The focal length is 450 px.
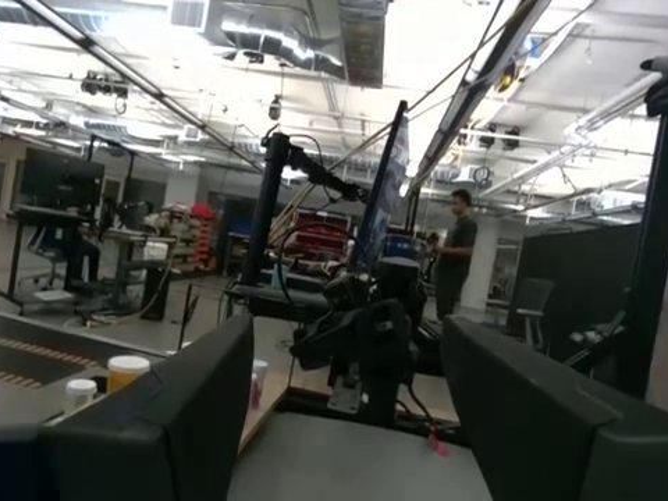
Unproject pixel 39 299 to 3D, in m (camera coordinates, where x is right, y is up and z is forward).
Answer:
(-2.213, -0.371, 3.240)

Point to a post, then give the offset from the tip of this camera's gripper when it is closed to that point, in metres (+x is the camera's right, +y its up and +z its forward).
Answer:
(667, 251), offset (0.474, 0.019, 0.559)

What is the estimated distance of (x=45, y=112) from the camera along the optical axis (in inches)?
178.01

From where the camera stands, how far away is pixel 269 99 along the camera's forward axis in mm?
4566

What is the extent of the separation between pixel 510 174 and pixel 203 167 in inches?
123.05

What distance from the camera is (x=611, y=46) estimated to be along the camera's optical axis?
3.204m

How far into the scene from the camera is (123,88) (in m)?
4.474

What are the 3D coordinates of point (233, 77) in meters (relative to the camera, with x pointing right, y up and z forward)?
(-1.029, 1.760, 4.530)

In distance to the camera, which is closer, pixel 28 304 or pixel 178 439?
pixel 178 439

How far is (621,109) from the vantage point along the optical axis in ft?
11.728

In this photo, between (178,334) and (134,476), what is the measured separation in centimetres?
331.0

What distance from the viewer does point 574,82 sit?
12.118ft

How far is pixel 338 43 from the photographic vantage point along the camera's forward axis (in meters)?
3.342

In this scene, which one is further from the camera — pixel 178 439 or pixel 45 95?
pixel 45 95

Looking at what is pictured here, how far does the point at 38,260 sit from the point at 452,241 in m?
3.924

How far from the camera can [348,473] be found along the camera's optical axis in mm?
475

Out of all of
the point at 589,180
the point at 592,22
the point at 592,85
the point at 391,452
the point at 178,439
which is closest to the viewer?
the point at 178,439

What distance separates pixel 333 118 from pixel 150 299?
8.324 ft
